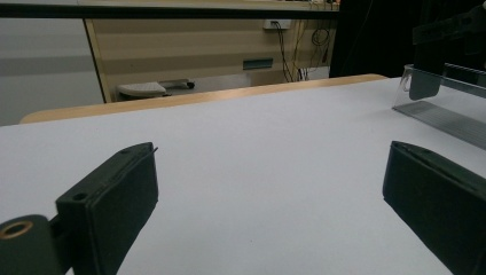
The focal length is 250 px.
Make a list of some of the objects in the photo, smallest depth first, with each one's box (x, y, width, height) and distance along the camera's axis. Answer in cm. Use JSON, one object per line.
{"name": "clear plastic container", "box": [393, 64, 93, 86], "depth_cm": 34.5}
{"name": "white power outlet box", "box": [264, 19, 27, 11], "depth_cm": 146.9}
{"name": "white chair", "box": [116, 79, 79, 20], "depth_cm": 187.6}

